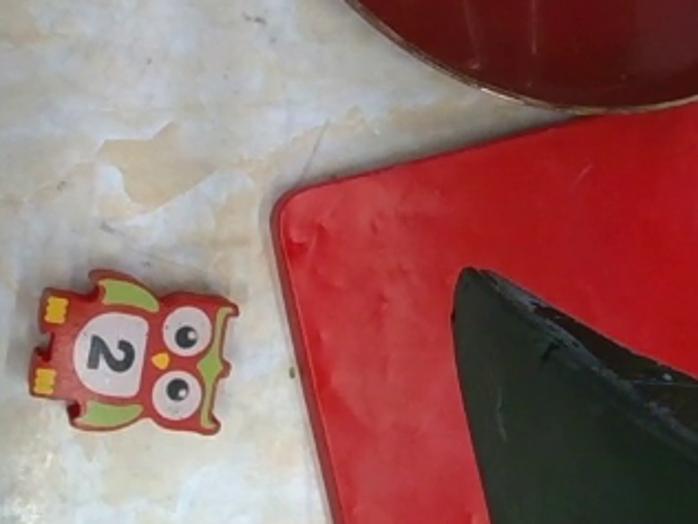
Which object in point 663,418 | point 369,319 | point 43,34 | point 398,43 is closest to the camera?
point 663,418

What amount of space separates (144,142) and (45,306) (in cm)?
7.0

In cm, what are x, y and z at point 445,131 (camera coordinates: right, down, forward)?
(3.6, -5.2, 38.4)

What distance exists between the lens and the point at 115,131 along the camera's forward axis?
0.339m

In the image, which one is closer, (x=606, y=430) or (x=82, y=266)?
(x=606, y=430)

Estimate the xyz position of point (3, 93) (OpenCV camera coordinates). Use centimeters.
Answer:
(-12.4, -6.0, 32.4)

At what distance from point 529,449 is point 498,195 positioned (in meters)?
0.267

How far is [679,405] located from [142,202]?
27.0cm

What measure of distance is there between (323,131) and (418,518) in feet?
0.505

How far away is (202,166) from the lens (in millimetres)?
352

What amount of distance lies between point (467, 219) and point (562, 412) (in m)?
0.271

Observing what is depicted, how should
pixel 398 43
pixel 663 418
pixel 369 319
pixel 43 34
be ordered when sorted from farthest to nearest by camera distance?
pixel 369 319, pixel 398 43, pixel 43 34, pixel 663 418

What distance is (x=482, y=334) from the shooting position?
14.1 cm

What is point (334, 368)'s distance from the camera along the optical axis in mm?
370

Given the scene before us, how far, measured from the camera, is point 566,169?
394mm

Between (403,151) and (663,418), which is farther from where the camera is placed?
(403,151)

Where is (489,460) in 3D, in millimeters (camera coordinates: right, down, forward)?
(19, 27, 141)

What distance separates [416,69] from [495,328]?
256 millimetres

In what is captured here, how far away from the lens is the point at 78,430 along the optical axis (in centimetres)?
34.5

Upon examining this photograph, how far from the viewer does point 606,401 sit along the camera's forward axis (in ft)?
0.339

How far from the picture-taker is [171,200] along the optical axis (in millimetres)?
349

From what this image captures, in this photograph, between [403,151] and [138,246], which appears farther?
[403,151]

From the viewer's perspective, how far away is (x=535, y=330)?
0.123 meters
